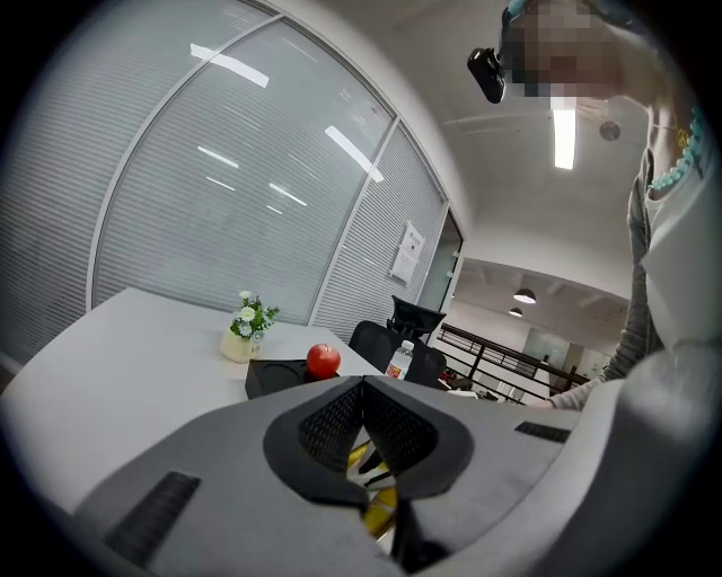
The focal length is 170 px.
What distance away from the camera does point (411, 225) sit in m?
1.35

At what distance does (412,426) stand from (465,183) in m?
2.82

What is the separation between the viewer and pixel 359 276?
3.749 ft

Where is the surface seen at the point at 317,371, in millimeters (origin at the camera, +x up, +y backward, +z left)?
(-186, -353, 100)

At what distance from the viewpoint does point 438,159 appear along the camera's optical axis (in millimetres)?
1423

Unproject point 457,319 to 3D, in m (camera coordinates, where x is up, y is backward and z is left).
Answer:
(-0.798, -3.994, -2.439)

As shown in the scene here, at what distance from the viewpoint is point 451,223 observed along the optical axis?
2059 mm

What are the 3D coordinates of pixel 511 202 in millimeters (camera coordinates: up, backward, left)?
(1451, -2129, -2508)

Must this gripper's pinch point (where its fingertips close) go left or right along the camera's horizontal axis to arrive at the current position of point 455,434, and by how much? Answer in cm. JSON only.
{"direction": "right", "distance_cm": 2.4}

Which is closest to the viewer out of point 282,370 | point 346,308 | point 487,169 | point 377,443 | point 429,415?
point 429,415

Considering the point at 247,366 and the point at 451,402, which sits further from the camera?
the point at 247,366

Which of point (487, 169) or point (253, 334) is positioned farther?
point (487, 169)

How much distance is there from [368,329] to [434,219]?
137.6 cm

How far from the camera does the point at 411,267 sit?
1503mm

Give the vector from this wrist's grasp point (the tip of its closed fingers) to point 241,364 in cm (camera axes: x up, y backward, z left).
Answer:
(-15.6, -27.7, 33.7)

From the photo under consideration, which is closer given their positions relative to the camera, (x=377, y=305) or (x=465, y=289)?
(x=377, y=305)

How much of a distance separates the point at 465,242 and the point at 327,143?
8.024 ft

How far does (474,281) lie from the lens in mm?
3574

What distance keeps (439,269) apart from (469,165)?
5.528ft

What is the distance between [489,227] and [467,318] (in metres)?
2.41

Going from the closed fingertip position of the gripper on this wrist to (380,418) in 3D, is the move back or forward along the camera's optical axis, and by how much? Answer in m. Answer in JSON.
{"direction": "back", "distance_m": 0.027}

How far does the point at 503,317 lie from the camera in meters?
3.37

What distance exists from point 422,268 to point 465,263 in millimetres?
1577

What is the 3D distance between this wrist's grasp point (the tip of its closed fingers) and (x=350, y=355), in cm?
69.7

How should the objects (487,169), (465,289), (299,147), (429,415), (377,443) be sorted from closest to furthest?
1. (429,415)
2. (377,443)
3. (299,147)
4. (487,169)
5. (465,289)

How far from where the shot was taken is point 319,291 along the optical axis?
952mm

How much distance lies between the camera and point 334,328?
1105 mm
